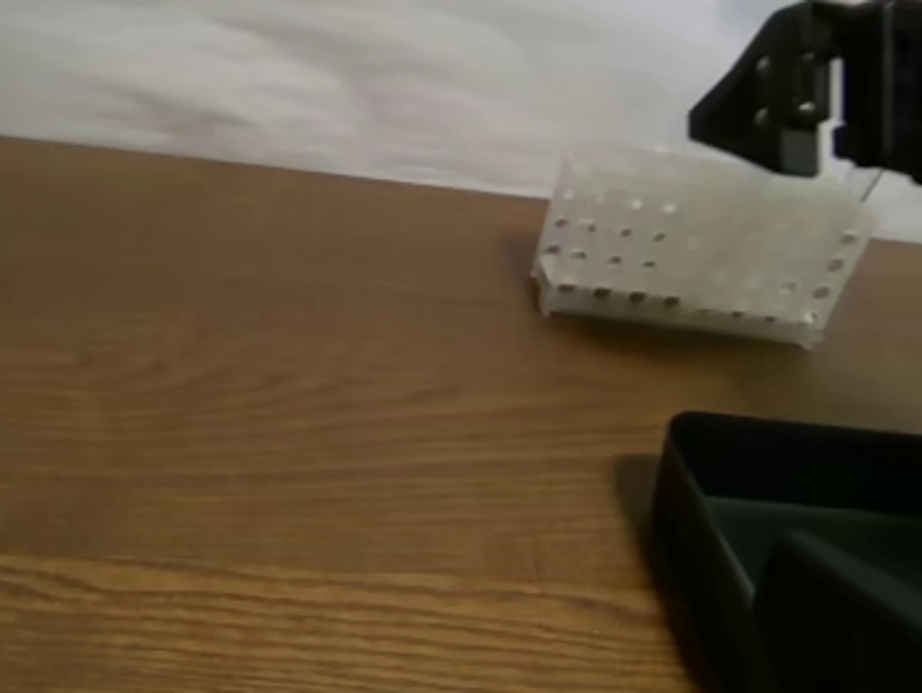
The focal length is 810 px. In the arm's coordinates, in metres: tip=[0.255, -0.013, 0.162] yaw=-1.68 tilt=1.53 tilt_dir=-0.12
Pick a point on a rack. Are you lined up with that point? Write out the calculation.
Rack: pixel (703, 248)
Spot straight below the gripper: below the image
Offset right in the image ≈ 0.200 m
Offset up in the image ≈ 0.371 m
Image right, in the arm's axes = (cos(yaw), sin(yaw)) = (cos(-1.68), sin(-1.68)) = (-0.109, -0.994)
Image up, in the arm's axes = (-sin(yaw), cos(yaw)) = (0.994, -0.109)
Move = offset right × image right + offset up × image up = 0.200 × (-0.109, -0.994) + 0.371 × (0.994, -0.109) = (0.347, -0.239) m
Goal = tip + move = (0.255, -0.013) + (0.347, -0.239) = (0.602, -0.252) m
Distance to move = √(0.347² + (-0.239)²) = 0.421 m
Lined up (within 0.02 m)? 0.421 ≥ 0.02, so no
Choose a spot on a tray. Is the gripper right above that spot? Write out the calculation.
Tray: pixel (826, 442)
Spot straight below the gripper: below the image
Offset right in the image ≈ 0.217 m
Offset up in the image ≈ 0.224 m
Image right, in the arm's axes = (cos(yaw), sin(yaw)) = (cos(-1.68), sin(-1.68)) = (-0.109, -0.994)
Image up, in the arm's axes = (-sin(yaw), cos(yaw)) = (0.994, -0.109)
Move = offset right × image right + offset up × image up = 0.217 × (-0.109, -0.994) + 0.224 × (0.994, -0.109) = (0.199, -0.240) m
Goal = tip + move = (0.255, -0.013) + (0.199, -0.240) = (0.454, -0.253) m
Distance to move = √(0.199² + (-0.240)²) = 0.312 m
Lined up (within 0.02 m)? 0.312 ≥ 0.02, so no
